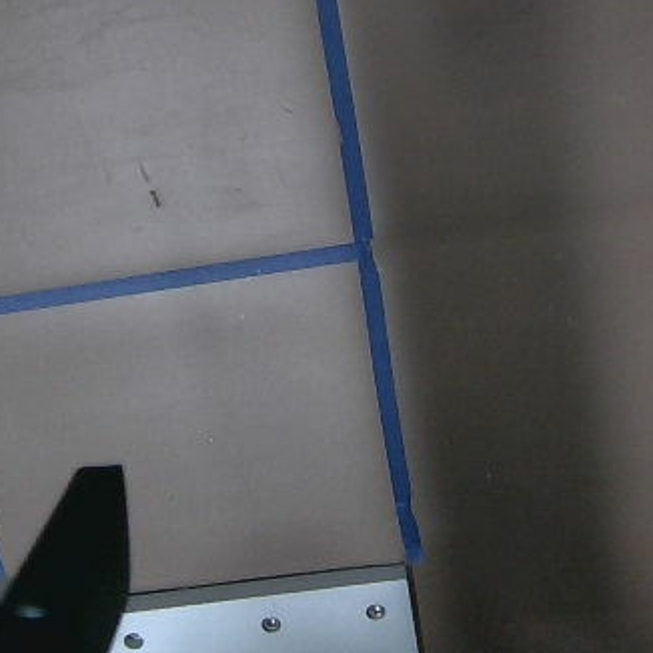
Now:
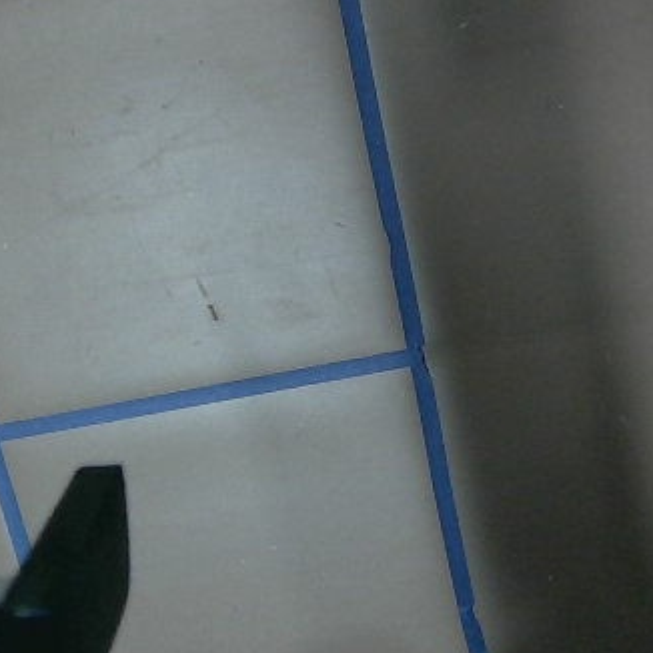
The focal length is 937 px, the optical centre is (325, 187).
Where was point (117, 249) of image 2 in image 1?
[55, 128]
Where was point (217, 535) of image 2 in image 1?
[155, 427]
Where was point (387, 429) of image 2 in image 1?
[331, 324]
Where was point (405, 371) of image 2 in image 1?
[352, 265]
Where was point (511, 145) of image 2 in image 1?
[470, 33]
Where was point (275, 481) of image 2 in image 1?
[215, 374]
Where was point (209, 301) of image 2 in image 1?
[151, 186]
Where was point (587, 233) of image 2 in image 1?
[545, 129]
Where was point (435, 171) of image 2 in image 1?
[390, 57]
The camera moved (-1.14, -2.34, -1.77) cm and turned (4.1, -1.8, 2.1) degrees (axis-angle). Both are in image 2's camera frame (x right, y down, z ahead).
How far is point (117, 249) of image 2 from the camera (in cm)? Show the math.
Match in image 1: (55, 128)
Lens distortion: small
With the camera's turn undone = (55, 128) rotated by (-4.1, 1.8, -2.1) degrees = (86, 205)
Parallax in y = 205 - 249 = -44 px
Pixels from centre = 205 - 187 = 18 px
Depth = (focal length · move down - pixels from centre · move ahead) / parallax = (937 · (-2.34) - 18 · (-1.77)) / (-44) = (-2192.58 - (-31.86)) / (-44) = -2160.72 / (-44) = 49.1 cm
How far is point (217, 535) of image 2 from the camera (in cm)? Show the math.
Match in image 1: (155, 427)
Lens distortion: small
With the camera's turn undone = (155, 427) rotated by (-4.1, 1.8, -2.1) degrees = (192, 504)
Parallax in y = 504 - 535 = -31 px
Pixels from centre = 504 - 187 = 317 px
Depth = (focal length · move down - pixels from centre · move ahead) / parallax = (937 · (-2.34) - 317 · (-1.77)) / (-31) = (-2192.58 - (-561.09)) / (-31) = -1631.49 / (-31) = 52.6 cm
